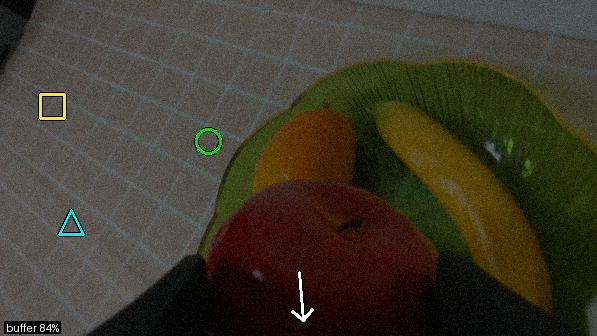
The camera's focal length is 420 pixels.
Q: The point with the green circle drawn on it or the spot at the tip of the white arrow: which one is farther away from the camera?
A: point with the green circle drawn on it
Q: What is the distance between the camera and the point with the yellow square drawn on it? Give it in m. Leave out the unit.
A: 0.448
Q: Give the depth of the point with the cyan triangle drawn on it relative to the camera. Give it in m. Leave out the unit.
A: 0.370
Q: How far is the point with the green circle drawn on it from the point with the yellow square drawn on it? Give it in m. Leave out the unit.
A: 0.210
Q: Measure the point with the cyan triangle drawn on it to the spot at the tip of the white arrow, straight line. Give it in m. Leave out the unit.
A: 0.341
